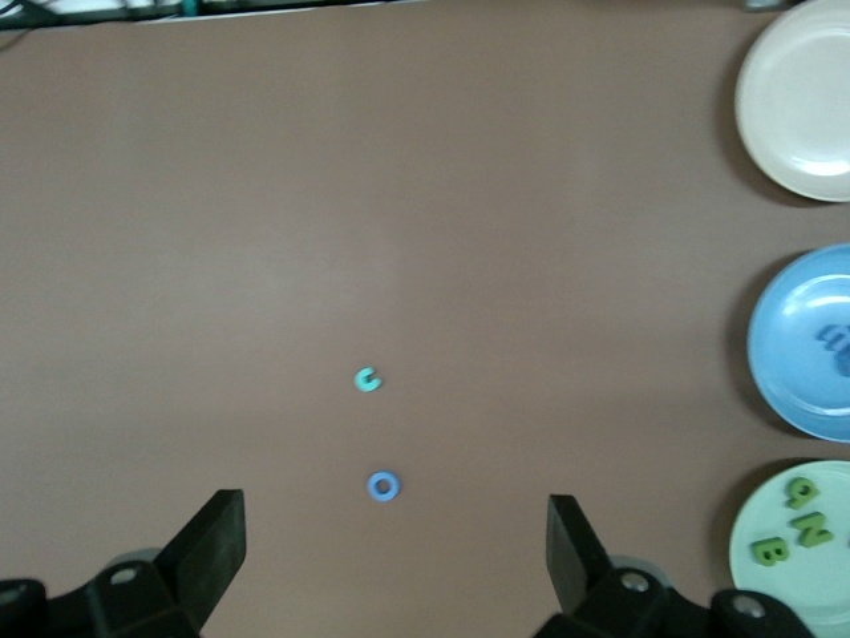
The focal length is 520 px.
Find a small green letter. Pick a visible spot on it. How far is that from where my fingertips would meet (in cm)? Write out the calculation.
Where the fingertips would meet: at (396, 519), depth ≈ 16.4 cm
Small green letter: at (772, 550), depth ≈ 52.8 cm
Forward = object depth - fingertip depth = 52.8 - 16.4 = 36.4 cm
Right of the fingertips ≈ 36.6 cm
Down from the fingertips ≈ 17.2 cm
Distance = sqrt(forward^2 + right^2 + down^2) = sqrt(36.4^2 + 36.6^2 + 17.2^2) = 54.4 cm
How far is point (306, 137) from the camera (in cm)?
56.2
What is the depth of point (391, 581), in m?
0.578
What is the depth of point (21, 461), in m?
0.609
